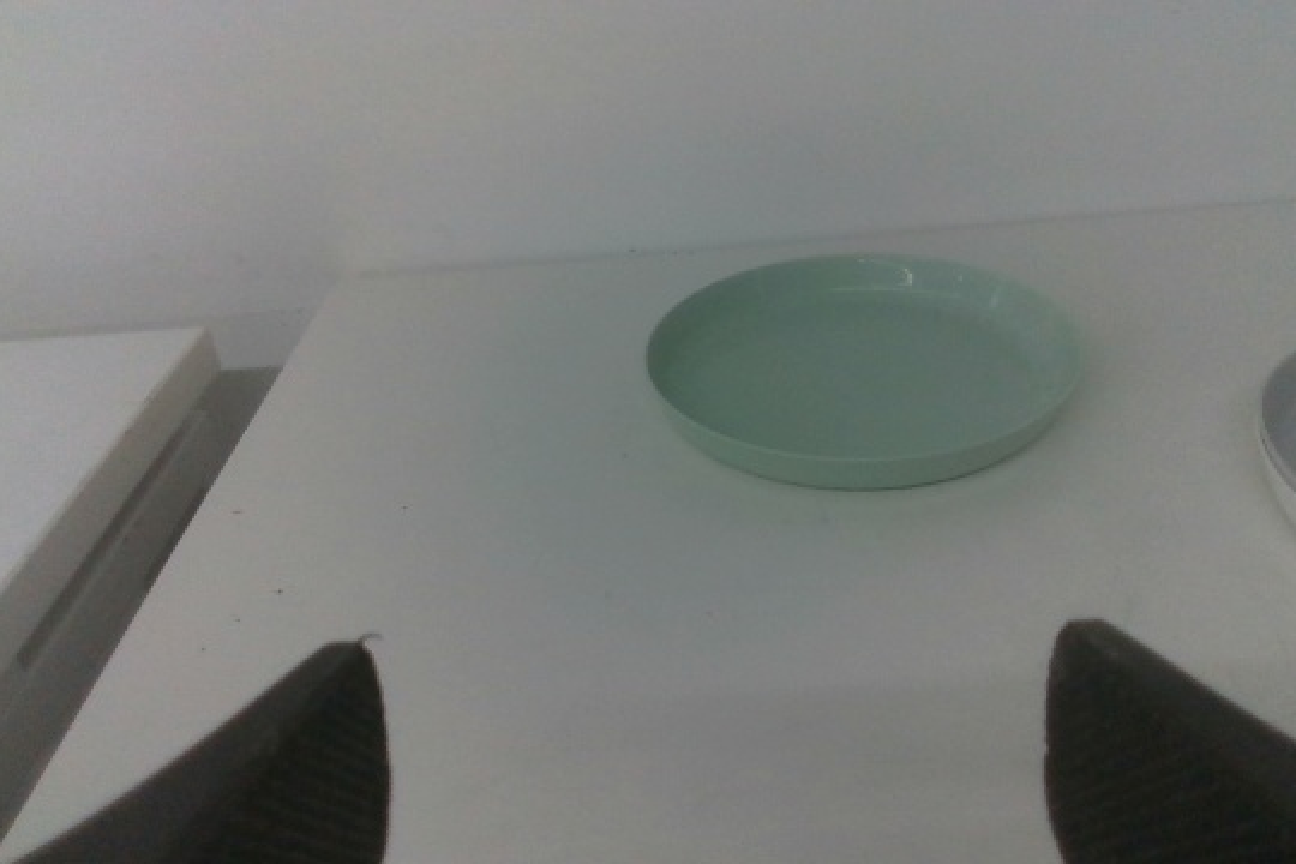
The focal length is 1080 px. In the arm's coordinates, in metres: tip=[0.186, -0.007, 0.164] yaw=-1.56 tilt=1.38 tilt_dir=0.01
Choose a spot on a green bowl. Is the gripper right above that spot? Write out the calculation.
Green bowl: at (867, 368)
Where the gripper would land: below the picture
Offset right in the picture ≈ 0.074 m
Offset up in the picture ≈ 0.335 m
Picture right, in the arm's axes = (cos(yaw), sin(yaw)) = (cos(-1.56), sin(-1.56)) = (0.011, -1.000)
Picture up, in the arm's axes = (-sin(yaw), cos(yaw)) = (1.000, 0.011)
Move = offset right * picture right + offset up * picture up = 0.074 * (0.011, -1.000) + 0.335 * (1.000, 0.011) = (0.336, -0.070) m
Goal = tip + move = (0.186, -0.007) + (0.336, -0.070) = (0.522, -0.077) m
Distance to move = sqrt(0.336^2 + (-0.070)^2) = 0.343 m
Lined up (within 0.02 m)? 0.343 >= 0.02, so no
